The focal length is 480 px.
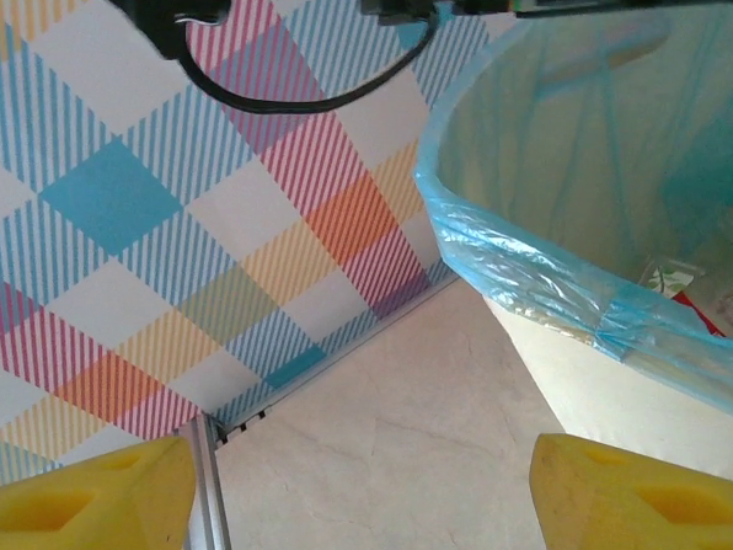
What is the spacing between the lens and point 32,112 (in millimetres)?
376

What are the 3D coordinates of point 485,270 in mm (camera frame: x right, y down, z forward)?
(45, -2, 184)

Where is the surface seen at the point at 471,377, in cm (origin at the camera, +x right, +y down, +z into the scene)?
(10.9, 10.6, 50.2)

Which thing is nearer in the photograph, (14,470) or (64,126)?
(64,126)

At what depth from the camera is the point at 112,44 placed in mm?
371

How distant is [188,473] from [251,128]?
40.7 cm

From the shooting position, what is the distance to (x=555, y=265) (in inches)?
6.31

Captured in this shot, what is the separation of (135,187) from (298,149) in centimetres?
15.7

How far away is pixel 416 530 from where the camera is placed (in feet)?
1.411

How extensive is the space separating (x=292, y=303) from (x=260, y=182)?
16.7 centimetres

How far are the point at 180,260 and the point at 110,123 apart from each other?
0.496 ft

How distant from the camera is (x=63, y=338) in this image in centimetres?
50.0

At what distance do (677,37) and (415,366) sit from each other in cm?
37.1

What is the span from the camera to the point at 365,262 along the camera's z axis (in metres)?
0.598

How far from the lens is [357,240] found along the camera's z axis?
0.573 m

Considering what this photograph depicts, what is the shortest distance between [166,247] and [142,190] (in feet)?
0.219

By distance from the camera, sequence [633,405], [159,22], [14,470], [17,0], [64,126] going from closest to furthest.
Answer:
[159,22] < [633,405] < [17,0] < [64,126] < [14,470]

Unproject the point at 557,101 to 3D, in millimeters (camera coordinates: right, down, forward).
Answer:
(125, -113, 318)

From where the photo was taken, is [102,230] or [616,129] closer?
[616,129]

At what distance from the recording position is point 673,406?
0.595 ft

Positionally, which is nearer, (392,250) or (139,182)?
(139,182)

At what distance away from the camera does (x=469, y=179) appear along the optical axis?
27.3 centimetres

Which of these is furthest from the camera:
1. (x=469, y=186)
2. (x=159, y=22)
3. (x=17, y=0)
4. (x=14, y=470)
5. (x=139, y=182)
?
(x=14, y=470)
